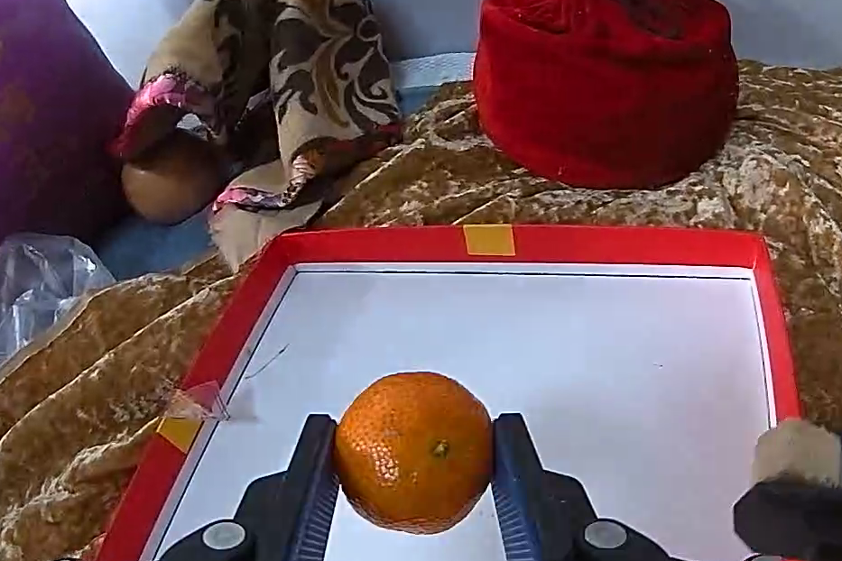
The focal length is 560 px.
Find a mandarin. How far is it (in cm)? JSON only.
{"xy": [414, 453], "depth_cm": 10.3}
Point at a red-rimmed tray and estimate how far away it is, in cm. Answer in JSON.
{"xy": [771, 326], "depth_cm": 19.8}
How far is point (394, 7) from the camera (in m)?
0.431
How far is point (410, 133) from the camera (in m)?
0.381
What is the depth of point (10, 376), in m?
0.261
